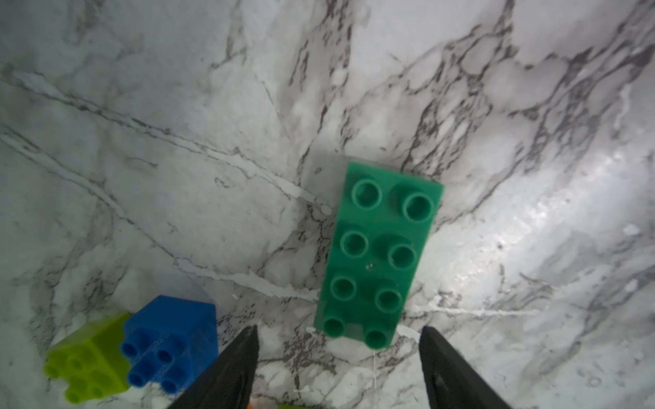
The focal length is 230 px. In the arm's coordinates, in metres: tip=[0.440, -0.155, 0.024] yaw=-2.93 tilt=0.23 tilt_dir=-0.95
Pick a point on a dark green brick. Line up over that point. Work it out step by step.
Dark green brick: at (379, 253)
Going straight down, the gripper lands at: (337, 316)
Offset right in the picture ~ 0.017 m
Offset up in the picture ~ 0.039 m
Picture right, in the arm's axes = (cos(yaw), sin(yaw)) = (cos(-2.93), sin(-2.93)) = (-0.978, -0.210)
Picture up, in the arm's axes = (-sin(yaw), cos(yaw)) = (0.210, -0.978)
Move = offset right * picture right + offset up * picture up = 0.017 * (-0.978, -0.210) + 0.039 * (0.210, -0.978) = (-0.008, -0.042) m
New position = tip + move = (0.440, -0.155) + (-0.008, -0.042) = (0.432, -0.197) m
Distance to move = sqrt((-0.008)**2 + (-0.042)**2) = 0.043 m
Lined up before moving (within 0.02 m)? 0.043 >= 0.02, so no
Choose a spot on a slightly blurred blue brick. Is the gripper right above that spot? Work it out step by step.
Slightly blurred blue brick: at (170, 343)
Going straight down, the gripper lands at: (337, 316)
Offset right in the picture ~ -0.069 m
Offset up in the picture ~ -0.003 m
Picture right, in the arm's axes = (cos(yaw), sin(yaw)) = (cos(-2.93), sin(-2.93)) = (-0.978, -0.210)
Picture up, in the arm's axes = (-sin(yaw), cos(yaw)) = (0.210, -0.978)
Move = offset right * picture right + offset up * picture up = -0.069 * (-0.978, -0.210) + (-0.003) * (0.210, -0.978) = (0.067, 0.017) m
New position = tip + move = (0.440, -0.155) + (0.067, 0.017) = (0.507, -0.138) m
Distance to move = sqrt(0.067**2 + 0.017**2) = 0.069 m
Lined up (within 0.02 m)? 0.069 >= 0.02, so no
